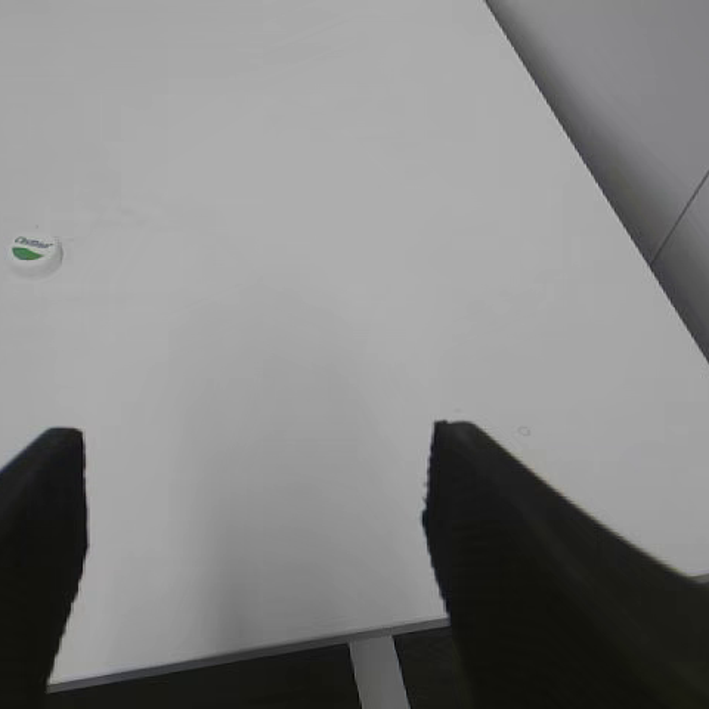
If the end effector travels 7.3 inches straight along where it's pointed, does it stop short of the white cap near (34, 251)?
yes
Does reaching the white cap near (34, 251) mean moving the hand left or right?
left
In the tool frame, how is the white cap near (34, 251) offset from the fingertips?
5.2 inches left / 2.7 inches down / 12.9 inches forward
